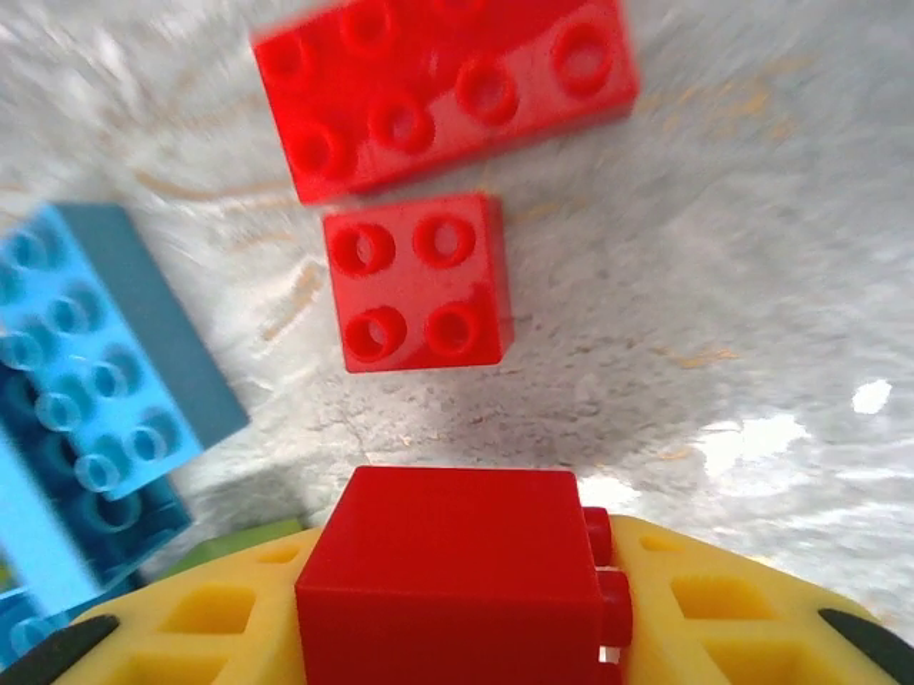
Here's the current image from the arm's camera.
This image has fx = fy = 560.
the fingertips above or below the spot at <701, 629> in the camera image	Above
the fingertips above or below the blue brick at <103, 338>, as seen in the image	Below
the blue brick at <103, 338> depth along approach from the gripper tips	0.042 m
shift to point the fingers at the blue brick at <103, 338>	Left: 0.080 m, up: 0.020 m
